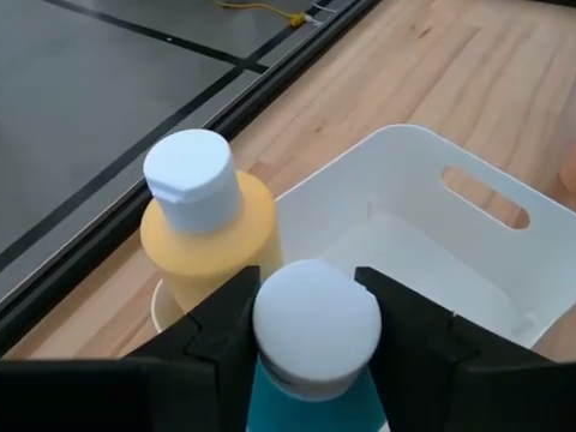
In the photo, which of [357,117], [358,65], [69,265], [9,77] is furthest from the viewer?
[9,77]

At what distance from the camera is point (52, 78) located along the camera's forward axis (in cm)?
207.6

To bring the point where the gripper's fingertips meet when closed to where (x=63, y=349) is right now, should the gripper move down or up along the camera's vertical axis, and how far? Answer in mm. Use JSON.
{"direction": "down", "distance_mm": 70}

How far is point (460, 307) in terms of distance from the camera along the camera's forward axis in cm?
25.6

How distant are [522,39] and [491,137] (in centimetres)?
18.3

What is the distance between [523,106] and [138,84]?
1.983m

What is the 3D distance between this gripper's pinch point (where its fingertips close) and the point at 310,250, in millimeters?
169

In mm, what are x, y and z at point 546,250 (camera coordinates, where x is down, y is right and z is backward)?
(19, 142, -217)

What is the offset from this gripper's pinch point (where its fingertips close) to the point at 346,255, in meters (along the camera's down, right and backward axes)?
(0.008, 0.036, -0.175)

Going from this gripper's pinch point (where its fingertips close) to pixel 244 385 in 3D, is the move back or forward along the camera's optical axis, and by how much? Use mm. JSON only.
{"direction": "back", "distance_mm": 27}

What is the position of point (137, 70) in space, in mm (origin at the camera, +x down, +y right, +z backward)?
(-789, -816, -2072)

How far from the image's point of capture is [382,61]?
0.442 m

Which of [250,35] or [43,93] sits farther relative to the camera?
[250,35]

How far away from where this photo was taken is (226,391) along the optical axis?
6.6 centimetres

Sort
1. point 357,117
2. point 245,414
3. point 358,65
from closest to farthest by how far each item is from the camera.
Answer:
1. point 245,414
2. point 357,117
3. point 358,65

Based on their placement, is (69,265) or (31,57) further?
(31,57)

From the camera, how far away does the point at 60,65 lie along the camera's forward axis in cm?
215.1

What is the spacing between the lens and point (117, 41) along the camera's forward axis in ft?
7.471

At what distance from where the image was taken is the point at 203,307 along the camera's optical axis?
0.257 feet

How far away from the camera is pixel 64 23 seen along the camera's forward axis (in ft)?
8.107

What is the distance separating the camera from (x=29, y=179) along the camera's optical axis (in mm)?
1602

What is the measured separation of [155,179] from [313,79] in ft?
1.155

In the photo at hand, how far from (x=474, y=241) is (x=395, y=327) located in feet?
0.679

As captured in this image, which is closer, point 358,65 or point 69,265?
point 69,265

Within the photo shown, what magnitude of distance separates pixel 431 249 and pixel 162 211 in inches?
8.37

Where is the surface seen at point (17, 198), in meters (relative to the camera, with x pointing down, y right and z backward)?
(-0.071, -1.106, -1.535)

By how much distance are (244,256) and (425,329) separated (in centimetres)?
7.0
